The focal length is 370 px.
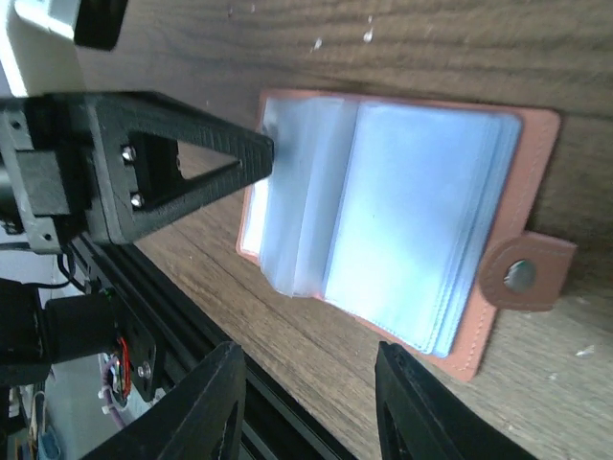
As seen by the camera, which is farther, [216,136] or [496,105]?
[216,136]

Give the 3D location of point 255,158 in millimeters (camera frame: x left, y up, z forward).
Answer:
(23, 34, 178)

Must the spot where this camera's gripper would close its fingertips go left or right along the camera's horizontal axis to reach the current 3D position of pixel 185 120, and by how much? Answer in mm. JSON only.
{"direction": "left", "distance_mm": 54}

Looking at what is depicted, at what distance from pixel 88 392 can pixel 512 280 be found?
567mm

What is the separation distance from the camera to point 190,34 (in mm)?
292

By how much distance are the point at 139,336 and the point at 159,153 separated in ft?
0.714

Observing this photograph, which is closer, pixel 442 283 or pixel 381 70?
pixel 442 283

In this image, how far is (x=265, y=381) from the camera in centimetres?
23.9

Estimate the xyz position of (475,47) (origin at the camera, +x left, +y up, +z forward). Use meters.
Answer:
(-0.066, 0.071, 0.143)

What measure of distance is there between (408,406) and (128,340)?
0.365 m

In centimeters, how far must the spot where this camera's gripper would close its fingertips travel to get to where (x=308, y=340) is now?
11.9

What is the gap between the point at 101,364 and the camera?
1.480ft

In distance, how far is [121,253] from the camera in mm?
397

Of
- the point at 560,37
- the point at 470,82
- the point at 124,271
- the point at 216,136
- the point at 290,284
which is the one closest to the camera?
the point at 560,37

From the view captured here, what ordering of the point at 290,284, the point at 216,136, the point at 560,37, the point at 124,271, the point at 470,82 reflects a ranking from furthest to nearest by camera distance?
1. the point at 124,271
2. the point at 290,284
3. the point at 216,136
4. the point at 470,82
5. the point at 560,37

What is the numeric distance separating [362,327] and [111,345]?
0.304 metres

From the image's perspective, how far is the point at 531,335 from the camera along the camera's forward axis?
0.436ft

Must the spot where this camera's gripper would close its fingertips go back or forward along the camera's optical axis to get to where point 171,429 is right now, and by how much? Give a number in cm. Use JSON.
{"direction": "back", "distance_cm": 4.0}

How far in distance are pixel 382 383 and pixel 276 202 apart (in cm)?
13.3

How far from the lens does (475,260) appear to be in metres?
0.137

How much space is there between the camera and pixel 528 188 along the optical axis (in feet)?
0.420

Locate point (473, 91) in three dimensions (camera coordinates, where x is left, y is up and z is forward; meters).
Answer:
(-0.066, 0.054, 0.144)

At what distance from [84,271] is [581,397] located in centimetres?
50.1

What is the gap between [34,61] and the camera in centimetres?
16.2

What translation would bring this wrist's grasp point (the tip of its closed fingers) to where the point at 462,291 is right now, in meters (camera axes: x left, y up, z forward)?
(-0.058, 0.011, 0.045)

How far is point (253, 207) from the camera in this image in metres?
0.226

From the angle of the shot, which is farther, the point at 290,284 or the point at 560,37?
the point at 290,284
